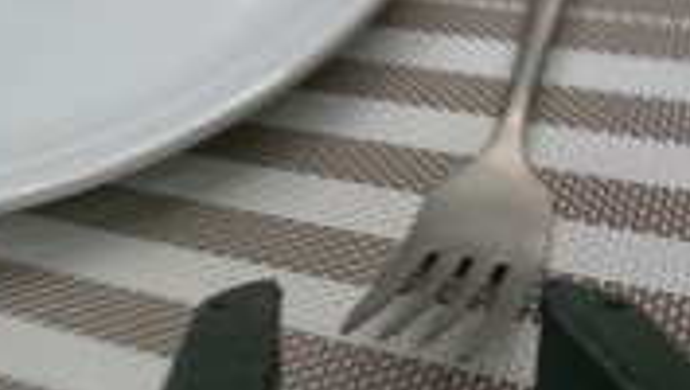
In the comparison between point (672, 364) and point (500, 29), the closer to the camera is point (672, 364).
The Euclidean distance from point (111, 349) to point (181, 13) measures 0.089 metres.
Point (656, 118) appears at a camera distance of 0.162 metres.
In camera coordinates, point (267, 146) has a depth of 0.173 metres.
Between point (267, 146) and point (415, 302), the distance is 0.051 metres.
